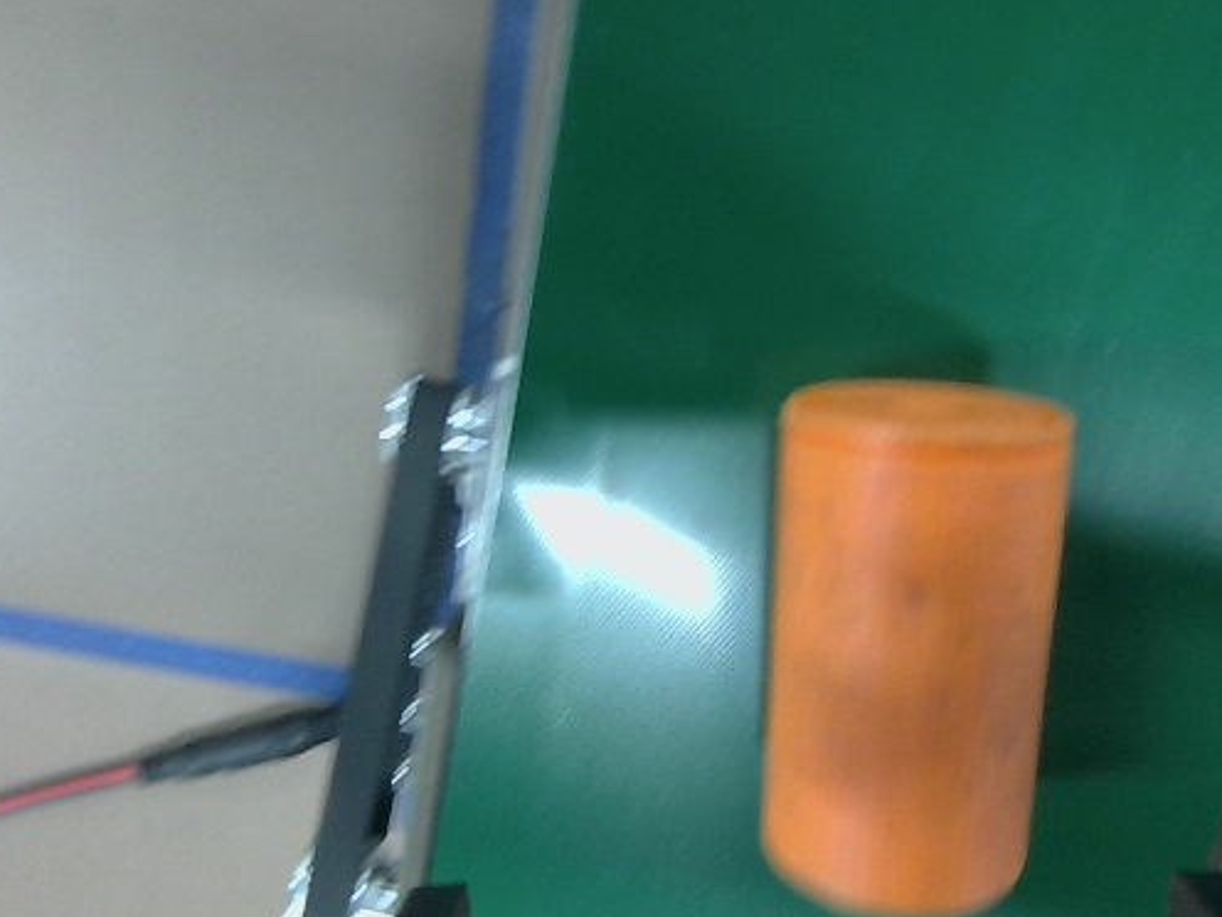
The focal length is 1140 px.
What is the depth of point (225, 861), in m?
0.312
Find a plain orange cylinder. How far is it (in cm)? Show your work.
Pixel: (917, 637)
Endpoints: (769, 639), (1047, 661)
Apparent span = √((1047 − 769)² + (661 − 639)²) = 279 px
Physical span ≈ 4.8 cm
Distance from the camera = focal length × physical span ÷ apparent span = 1140 × 4.8 ÷ 279 = 19.6 cm
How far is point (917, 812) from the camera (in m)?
0.188
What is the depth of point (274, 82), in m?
0.260
